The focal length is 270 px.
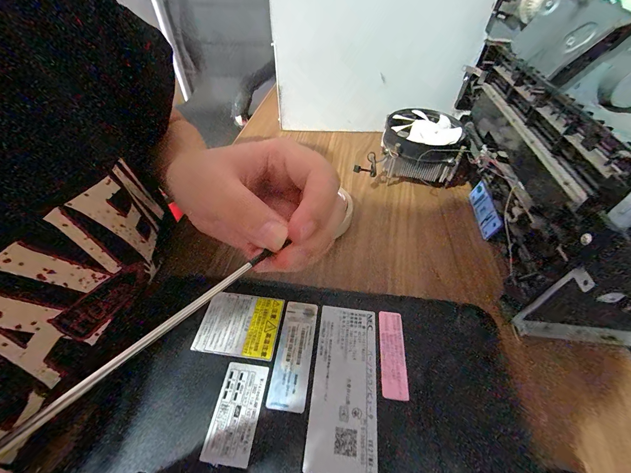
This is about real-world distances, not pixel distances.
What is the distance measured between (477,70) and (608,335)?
0.297 metres

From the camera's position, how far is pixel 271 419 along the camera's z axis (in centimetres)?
16.0

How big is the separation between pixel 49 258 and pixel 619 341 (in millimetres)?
423

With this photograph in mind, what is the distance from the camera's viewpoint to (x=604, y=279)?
18.3cm

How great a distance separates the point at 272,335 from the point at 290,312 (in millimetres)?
21

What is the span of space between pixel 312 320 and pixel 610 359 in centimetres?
23.9

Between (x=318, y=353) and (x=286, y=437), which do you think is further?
(x=318, y=353)

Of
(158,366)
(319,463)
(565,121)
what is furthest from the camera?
(565,121)

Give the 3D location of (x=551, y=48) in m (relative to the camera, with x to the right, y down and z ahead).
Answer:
(0.273, -0.216, 0.317)

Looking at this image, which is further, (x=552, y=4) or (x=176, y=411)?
(x=552, y=4)

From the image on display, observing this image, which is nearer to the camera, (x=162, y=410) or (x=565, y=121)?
(x=162, y=410)

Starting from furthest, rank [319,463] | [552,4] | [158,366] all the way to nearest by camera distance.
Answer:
[552,4], [158,366], [319,463]

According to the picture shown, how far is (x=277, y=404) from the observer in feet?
0.537

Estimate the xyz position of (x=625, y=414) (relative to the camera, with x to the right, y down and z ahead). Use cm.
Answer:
(22.2, 12.8, 19.7)

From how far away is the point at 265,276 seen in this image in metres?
0.229

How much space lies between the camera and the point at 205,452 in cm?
14.7

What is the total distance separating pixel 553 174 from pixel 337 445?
23.7 cm

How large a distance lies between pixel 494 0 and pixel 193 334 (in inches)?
18.30

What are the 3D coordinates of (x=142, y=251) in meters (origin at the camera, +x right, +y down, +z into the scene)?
(-0.135, 0.012, 0.214)

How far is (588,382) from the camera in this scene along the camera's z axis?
0.209 m

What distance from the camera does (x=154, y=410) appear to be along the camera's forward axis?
160mm

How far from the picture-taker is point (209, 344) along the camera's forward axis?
0.613 feet

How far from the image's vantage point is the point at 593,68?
0.318 meters
